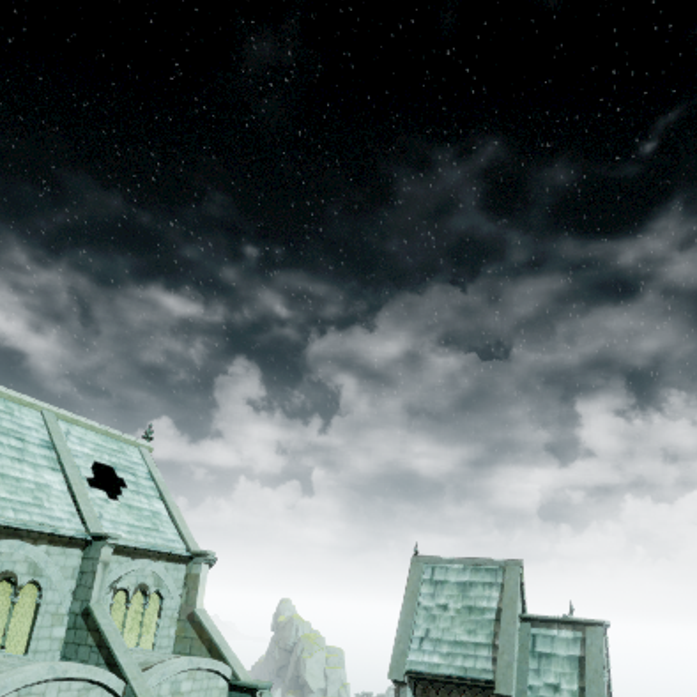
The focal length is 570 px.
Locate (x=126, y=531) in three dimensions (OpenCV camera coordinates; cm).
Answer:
(-943, 799, 2327)

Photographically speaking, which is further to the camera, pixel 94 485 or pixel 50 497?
pixel 94 485

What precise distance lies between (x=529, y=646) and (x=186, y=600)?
622 inches

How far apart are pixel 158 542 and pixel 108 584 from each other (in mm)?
3115

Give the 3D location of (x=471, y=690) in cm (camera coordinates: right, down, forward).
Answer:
(534, 1500, 2267)

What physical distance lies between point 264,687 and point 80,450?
13256mm

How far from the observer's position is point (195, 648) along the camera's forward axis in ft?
76.8

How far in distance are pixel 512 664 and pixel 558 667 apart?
7.93 feet

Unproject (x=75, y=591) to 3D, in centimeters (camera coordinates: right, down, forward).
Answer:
(-1021, 926, 2017)

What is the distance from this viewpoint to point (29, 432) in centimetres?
2353

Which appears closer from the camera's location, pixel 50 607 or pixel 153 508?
pixel 50 607

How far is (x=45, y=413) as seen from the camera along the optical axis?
25.3 meters

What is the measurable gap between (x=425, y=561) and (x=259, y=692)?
10401 mm

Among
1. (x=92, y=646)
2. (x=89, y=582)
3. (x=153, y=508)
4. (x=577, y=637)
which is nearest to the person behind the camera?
(x=92, y=646)

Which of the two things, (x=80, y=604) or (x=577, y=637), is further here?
(x=577, y=637)

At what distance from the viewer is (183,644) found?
77.9ft

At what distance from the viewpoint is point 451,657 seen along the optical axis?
77.2ft

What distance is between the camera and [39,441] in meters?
23.6

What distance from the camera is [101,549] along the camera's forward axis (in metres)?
20.5

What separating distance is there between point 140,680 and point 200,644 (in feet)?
19.6

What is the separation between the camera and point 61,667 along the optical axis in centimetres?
1565

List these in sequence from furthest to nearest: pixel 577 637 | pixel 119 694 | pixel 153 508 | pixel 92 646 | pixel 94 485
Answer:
pixel 94 485 > pixel 153 508 > pixel 577 637 > pixel 92 646 > pixel 119 694

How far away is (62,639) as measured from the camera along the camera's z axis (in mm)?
19429
